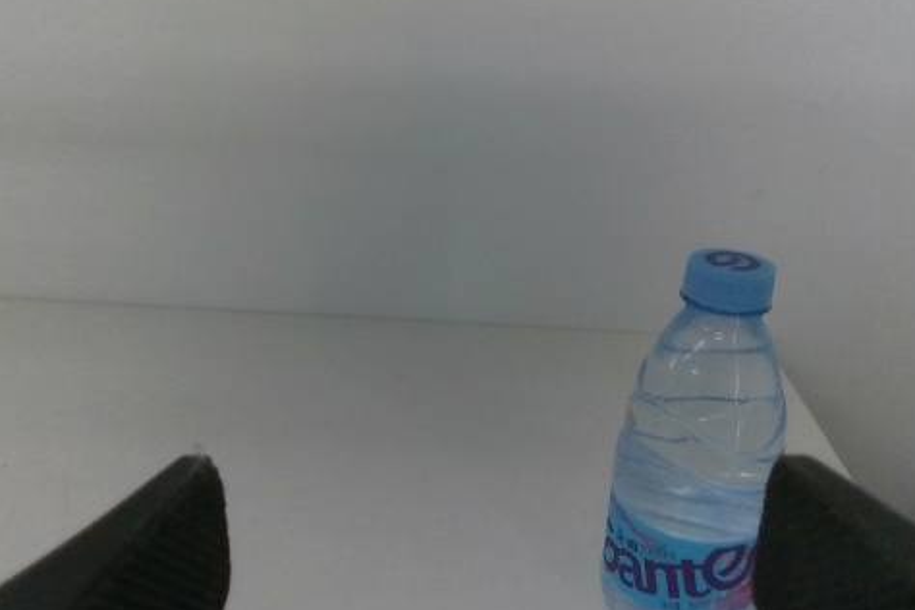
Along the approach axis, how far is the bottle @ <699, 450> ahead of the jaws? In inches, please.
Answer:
7.3 inches.
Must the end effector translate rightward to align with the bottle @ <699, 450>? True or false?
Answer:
True.
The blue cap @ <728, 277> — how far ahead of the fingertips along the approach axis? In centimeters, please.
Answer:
19.2 centimeters.
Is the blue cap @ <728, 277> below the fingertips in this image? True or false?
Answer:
False.
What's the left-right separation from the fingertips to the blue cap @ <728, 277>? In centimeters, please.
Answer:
Right: 9.2 centimeters.
